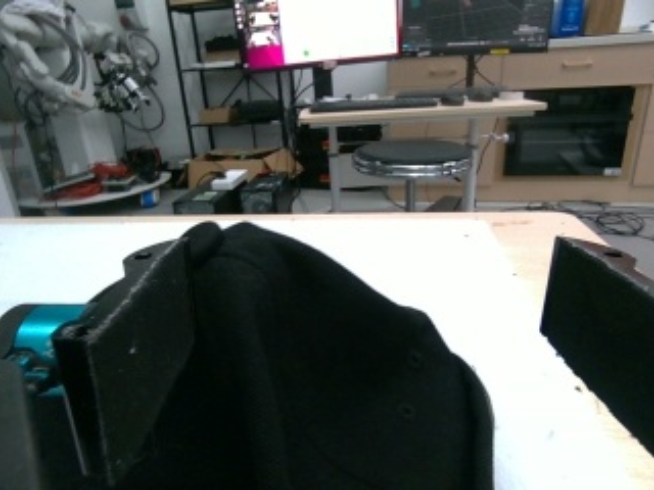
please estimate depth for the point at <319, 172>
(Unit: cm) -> 297.4
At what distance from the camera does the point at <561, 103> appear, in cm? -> 242.2
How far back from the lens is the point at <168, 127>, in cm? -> 343.2
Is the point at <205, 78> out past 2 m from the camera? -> Yes.
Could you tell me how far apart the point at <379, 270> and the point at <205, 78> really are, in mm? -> 3498
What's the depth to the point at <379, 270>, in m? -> 0.356
